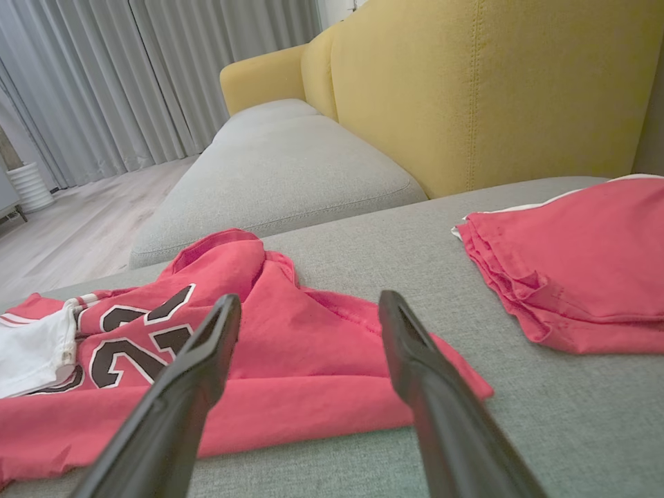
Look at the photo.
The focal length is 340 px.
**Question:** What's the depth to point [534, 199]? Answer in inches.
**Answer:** Approximately 15.6 inches.

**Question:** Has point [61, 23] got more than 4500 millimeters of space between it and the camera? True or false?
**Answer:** False

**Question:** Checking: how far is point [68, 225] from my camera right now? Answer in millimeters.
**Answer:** Around 2108 millimeters.

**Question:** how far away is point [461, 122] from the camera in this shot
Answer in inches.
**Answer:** Estimated at 21.4 inches.

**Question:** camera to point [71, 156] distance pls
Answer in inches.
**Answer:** 127.0 inches.

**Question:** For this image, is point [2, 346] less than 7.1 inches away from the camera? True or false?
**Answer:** False

